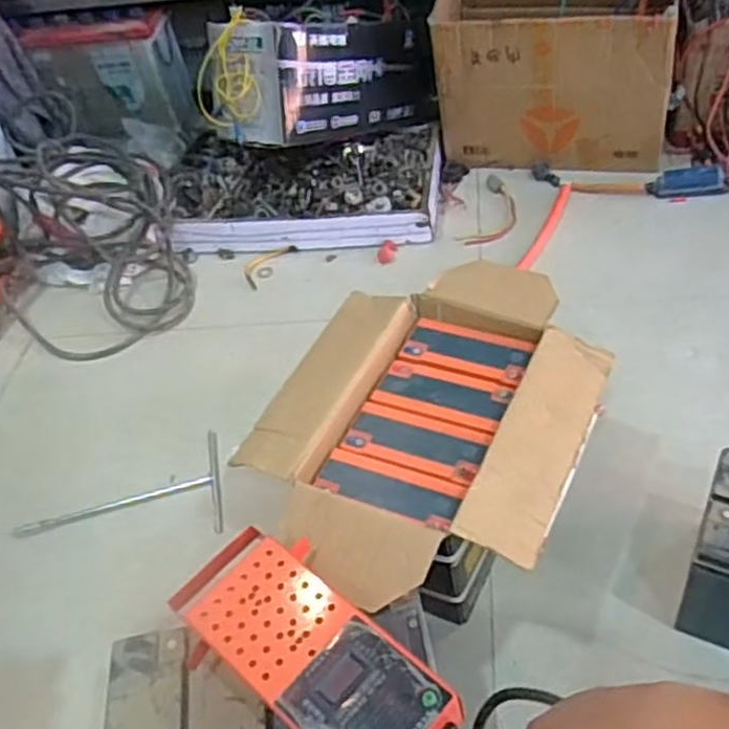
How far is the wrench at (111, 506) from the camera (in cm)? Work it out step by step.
Edges: (12, 531), (223, 524)
Real span parallel to the image plane ≈ 30.0 cm
Span in the image = √((223 − 12)² + (531 − 524)²) = 211 px
Focal length ≈ 760 px
Distance = focal length × real span ÷ span in the image = 760 × 30.0 ÷ 211 = 108.1 cm
